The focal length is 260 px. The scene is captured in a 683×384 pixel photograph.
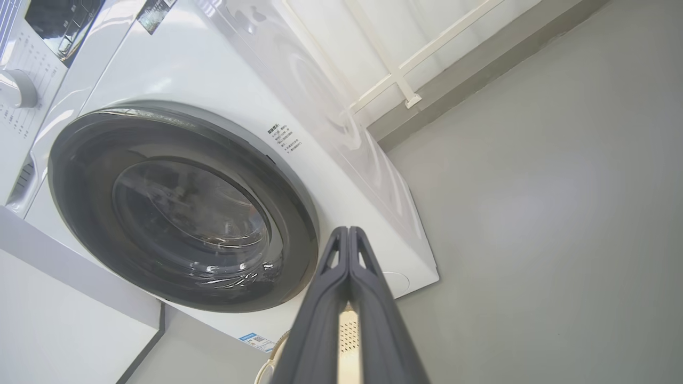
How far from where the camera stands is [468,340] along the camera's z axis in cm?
45.6

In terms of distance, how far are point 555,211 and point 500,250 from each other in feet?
0.44

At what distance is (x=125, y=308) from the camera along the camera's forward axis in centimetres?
150.9

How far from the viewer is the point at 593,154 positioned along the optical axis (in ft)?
1.76

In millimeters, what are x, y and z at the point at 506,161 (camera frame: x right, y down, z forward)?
(448, -82, 689)

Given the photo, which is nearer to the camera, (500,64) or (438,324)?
(438,324)

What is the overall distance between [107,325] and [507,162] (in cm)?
209.6

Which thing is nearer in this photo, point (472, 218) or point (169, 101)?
point (169, 101)

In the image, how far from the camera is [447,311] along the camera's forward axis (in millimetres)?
518

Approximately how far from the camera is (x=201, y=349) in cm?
109.2

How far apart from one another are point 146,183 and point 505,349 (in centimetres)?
67.8

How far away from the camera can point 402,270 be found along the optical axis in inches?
21.34

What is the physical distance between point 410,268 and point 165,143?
0.49m

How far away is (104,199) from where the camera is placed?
451mm

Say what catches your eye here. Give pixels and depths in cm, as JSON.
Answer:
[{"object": "white barred metal railing", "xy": [394, 71], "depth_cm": 106.4}, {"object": "flat white panel", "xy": [53, 319], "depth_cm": 128.3}]

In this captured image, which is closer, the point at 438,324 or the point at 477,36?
the point at 438,324

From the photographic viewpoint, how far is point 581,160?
0.55 m

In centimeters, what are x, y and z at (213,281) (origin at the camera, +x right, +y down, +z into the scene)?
(-27.0, 19.4, 55.1)
